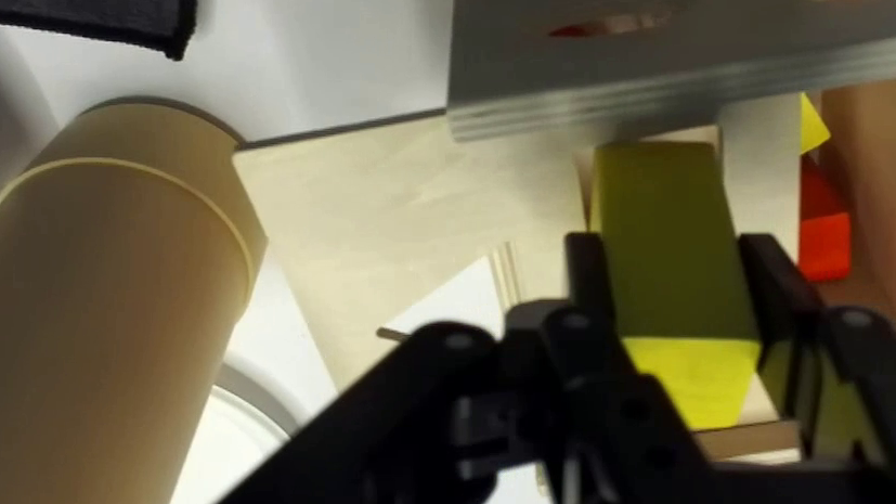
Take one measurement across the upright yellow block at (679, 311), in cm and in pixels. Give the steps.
True size ≈ 6.4 cm
Edge pixels: (642, 141), (706, 431)
Size in pixels = √((706 - 642)² + (431 - 141)²) = 297 px
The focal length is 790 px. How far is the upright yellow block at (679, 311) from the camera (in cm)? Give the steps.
Distance = focal length · true size / size in pixels = 790 · 6.4 / 297 = 17.0 cm
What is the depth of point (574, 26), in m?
0.206
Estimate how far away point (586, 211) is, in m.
0.197
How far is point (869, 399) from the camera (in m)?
0.099
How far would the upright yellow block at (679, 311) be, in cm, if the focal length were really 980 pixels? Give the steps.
Distance = focal length · true size / size in pixels = 980 · 6.4 / 297 = 21.1 cm
